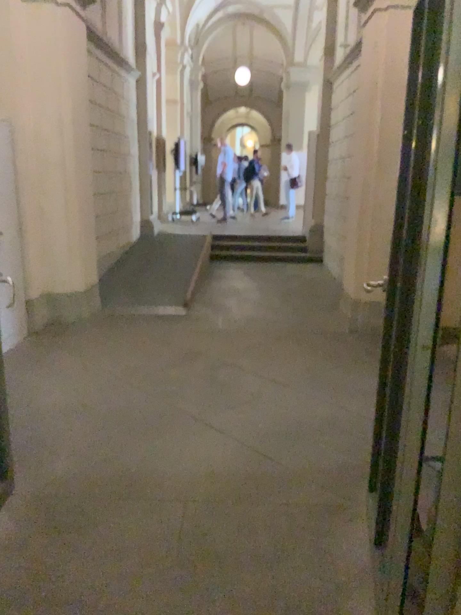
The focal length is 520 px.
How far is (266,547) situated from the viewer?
2102 mm

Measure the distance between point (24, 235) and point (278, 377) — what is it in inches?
100

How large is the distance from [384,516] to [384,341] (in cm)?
71

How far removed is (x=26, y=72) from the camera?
440 cm

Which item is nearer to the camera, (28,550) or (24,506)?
(28,550)

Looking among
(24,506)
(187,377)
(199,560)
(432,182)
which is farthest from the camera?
(187,377)

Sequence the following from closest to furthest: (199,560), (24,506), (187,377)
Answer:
(199,560) < (24,506) < (187,377)

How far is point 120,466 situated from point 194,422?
61 centimetres

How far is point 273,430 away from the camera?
308 cm

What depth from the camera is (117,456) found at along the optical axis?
9.04 ft

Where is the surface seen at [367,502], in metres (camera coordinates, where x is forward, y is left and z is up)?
(2.36, -0.63, -0.92)

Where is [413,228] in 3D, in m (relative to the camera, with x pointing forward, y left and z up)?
(1.49, -0.53, 0.21)

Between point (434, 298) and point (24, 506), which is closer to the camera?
point (434, 298)

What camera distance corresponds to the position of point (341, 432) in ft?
10.0

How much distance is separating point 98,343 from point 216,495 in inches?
96.2

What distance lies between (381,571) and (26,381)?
2.80m

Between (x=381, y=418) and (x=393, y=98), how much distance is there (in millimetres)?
3523

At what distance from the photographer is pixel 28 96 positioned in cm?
444

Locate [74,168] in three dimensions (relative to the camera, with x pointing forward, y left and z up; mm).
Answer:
(4992, 1495, 1277)

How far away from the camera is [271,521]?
2.26 meters

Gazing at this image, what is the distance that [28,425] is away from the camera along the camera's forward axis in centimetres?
306

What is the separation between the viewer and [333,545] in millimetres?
2119
